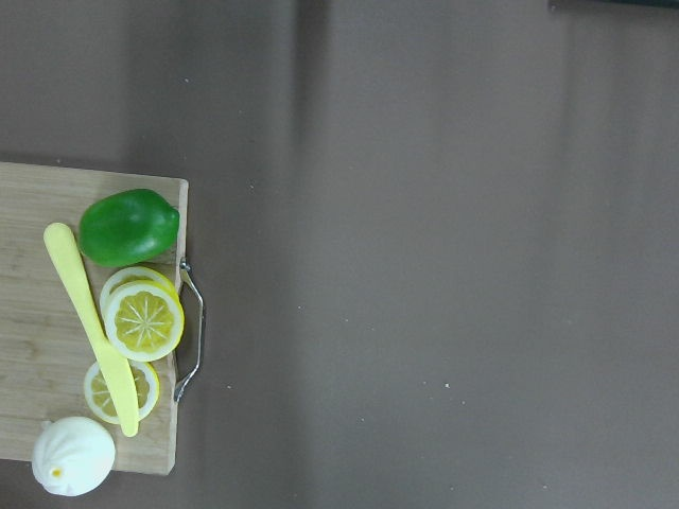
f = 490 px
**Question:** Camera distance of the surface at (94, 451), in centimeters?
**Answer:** 36.8

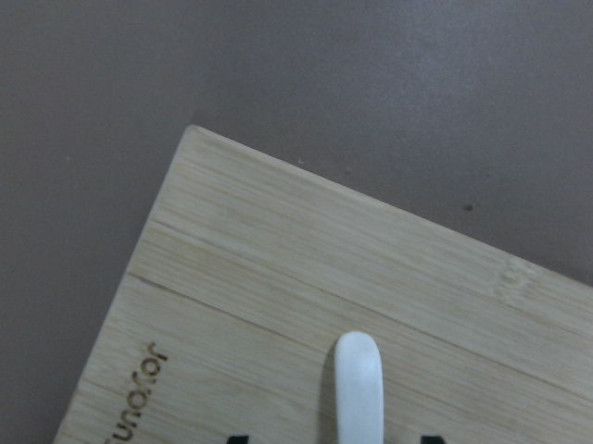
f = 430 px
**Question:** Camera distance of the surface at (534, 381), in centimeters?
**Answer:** 16.9

